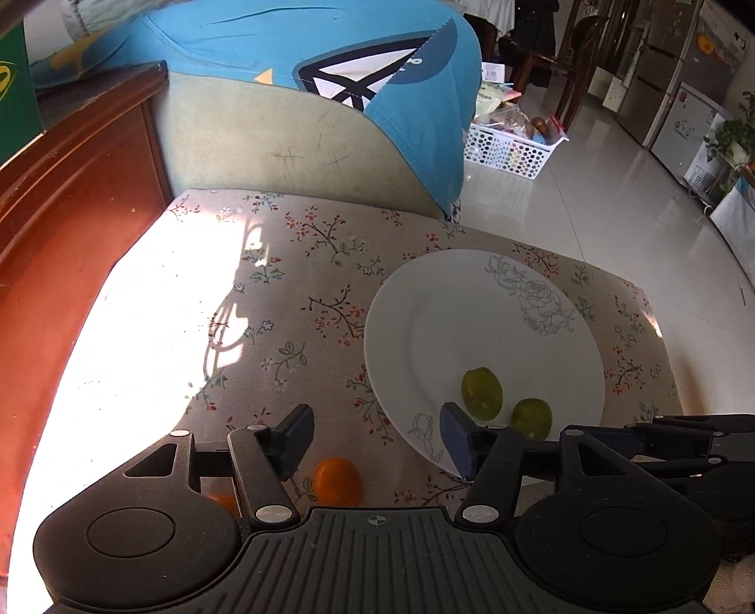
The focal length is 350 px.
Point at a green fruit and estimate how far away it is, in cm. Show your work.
Pixel: (481, 387)
Endpoints: (475, 368), (489, 420)
Apparent span = sqrt((489 - 475)^2 + (420 - 368)^2) = 54 px
Real span: about 3.7 cm
Depth = focal length * real span / apparent span = 350 * 3.7 / 54 = 24.0 cm
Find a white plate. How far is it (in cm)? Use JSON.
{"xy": [452, 312], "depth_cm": 28.4}
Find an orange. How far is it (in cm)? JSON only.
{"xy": [336, 480], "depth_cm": 18.3}
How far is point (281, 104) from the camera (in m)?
0.265
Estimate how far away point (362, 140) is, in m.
0.289
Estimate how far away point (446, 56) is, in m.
0.218
